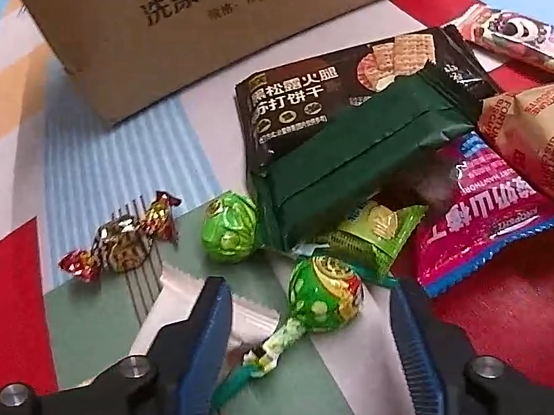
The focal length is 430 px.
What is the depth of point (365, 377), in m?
0.13
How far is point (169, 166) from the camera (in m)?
0.21
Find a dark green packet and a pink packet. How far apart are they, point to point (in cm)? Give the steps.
Dark green packet: pixel (305, 191), depth ≈ 15.2 cm
Pink packet: pixel (497, 210), depth ≈ 12.9 cm
Gap in the image plane ≈ 6.3 cm
Depth gap = 15.2 − 12.9 = 2.3 cm
Distance = √(gap in the image plane² + depth gap²) = √(6.3² + 2.3²) = 6.7 cm
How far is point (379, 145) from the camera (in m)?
0.15
